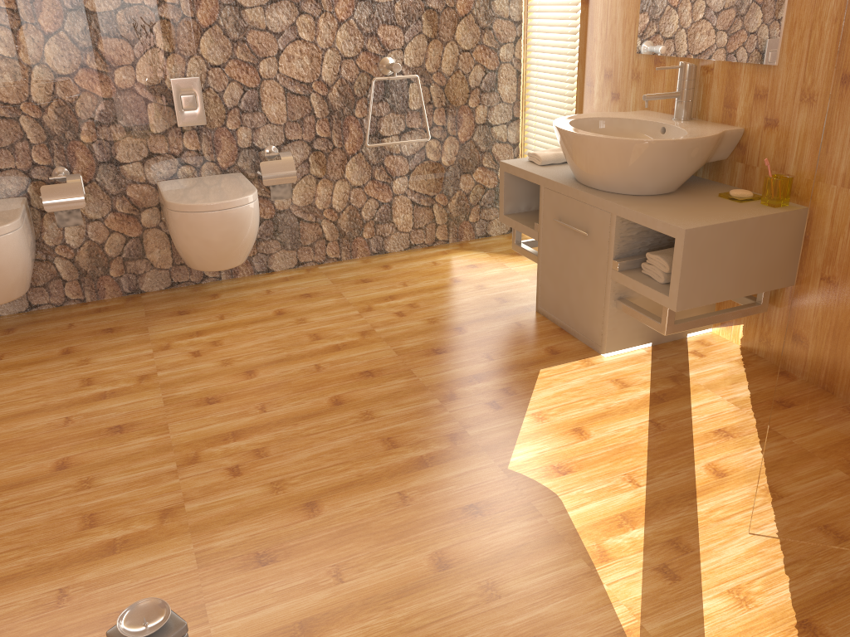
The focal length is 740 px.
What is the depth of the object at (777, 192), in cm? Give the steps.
Edges: (779, 174), (774, 207)
Physical size ~ 10.7 cm
Apparent size = sqrt((779 - 774)**2 + (207 - 174)**2) = 33 px
Depth = focal length * physical size / apparent size = 740 * 10.7 / 33 = 239.9 cm
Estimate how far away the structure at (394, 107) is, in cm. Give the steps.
Edges: (387, 56), (387, 145)
Physical size ~ 41.9 cm
Apparent size = 145 - 56 = 89 px
Depth = focal length * physical size / apparent size = 740 * 41.9 / 89 = 348.4 cm
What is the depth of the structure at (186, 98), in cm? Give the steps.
Edges: (184, 77), (192, 126)
Physical size ~ 21.0 cm
Apparent size = sqrt((192 - 184)**2 + (126 - 77)**2) = 50 px
Depth = focal length * physical size / apparent size = 740 * 21.0 / 50 = 310.8 cm
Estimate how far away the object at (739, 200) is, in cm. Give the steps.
Edges: (718, 196), (761, 198)
Physical size ~ 14.2 cm
Apparent size = sqrt((761 - 718)**2 + (198 - 196)**2) = 43 px
Depth = focal length * physical size / apparent size = 740 * 14.2 / 43 = 244.4 cm
